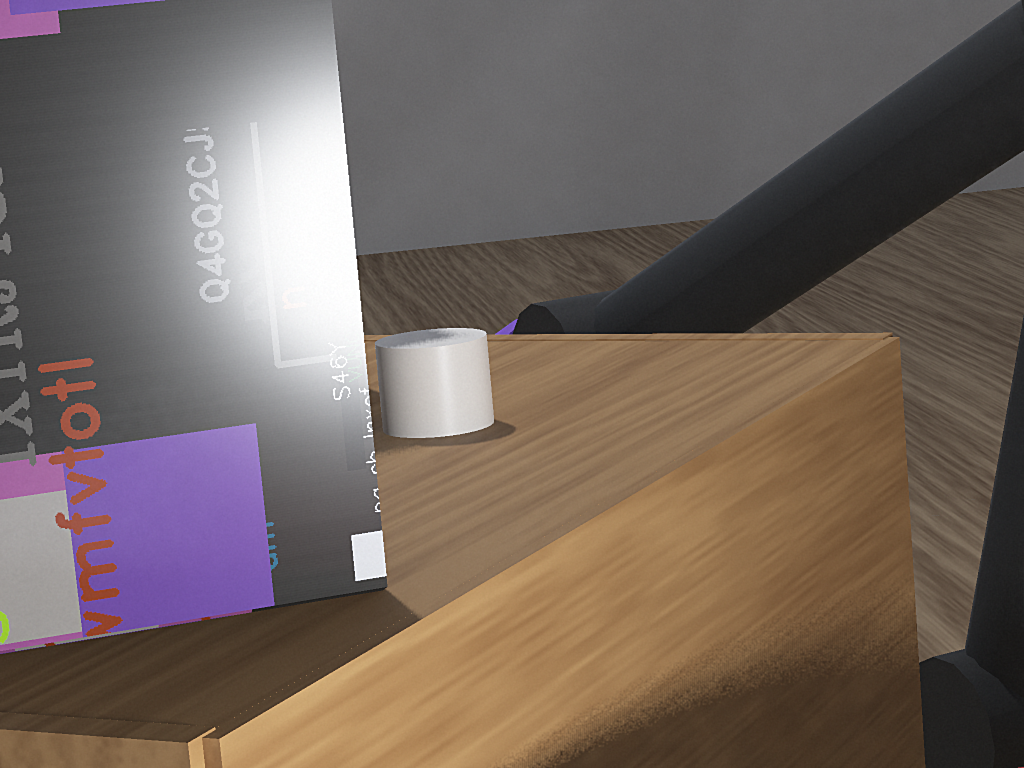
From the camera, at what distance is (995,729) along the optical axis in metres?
1.038

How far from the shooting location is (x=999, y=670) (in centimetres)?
104.6

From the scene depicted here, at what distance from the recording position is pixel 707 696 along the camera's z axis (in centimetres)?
66.7

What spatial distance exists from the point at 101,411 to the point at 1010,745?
0.585m

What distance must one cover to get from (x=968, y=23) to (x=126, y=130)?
10.383 feet

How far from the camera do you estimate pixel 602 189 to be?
11.690 ft

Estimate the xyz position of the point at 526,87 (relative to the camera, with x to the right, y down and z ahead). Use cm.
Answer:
(1.8, -37.7, 352.7)

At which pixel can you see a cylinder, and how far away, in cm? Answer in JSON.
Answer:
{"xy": [434, 382], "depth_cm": 70.8}

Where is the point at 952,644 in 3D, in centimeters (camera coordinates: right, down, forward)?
(25.5, 15.1, 160.7)

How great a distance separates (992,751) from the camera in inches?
40.90

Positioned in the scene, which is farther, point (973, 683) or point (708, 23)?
point (708, 23)

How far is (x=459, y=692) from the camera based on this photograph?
0.551 metres

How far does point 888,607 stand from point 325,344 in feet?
0.950

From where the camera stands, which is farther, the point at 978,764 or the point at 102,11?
the point at 978,764

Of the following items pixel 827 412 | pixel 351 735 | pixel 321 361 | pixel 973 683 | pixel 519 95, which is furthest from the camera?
pixel 519 95

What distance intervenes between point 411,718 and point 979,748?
21.81 inches

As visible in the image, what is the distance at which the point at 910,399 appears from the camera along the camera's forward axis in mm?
2321

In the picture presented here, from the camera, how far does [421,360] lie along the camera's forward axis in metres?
0.707
